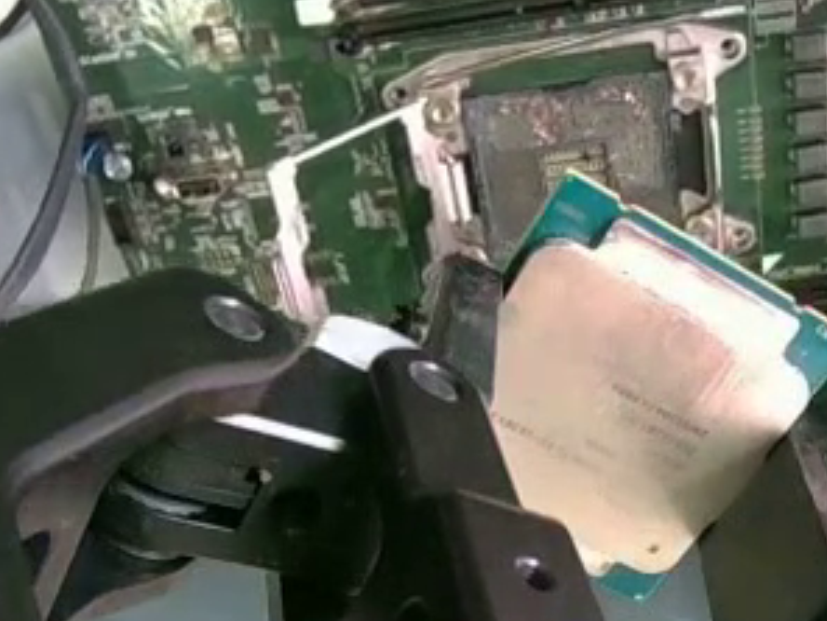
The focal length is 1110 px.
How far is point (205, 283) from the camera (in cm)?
10.5
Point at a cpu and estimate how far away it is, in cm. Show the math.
Position in the image: (649, 387)
Edge pixels: (499, 316), (754, 471)
Size in pixels = sqrt((754 - 499)^2 + (471 - 316)^2) = 298 px
True size ≈ 3.9 cm
Distance = focal length * true size / size in pixels = 1110 * 3.9 / 298 = 14.5 cm
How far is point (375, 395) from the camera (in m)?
0.108
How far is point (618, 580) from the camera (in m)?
0.163
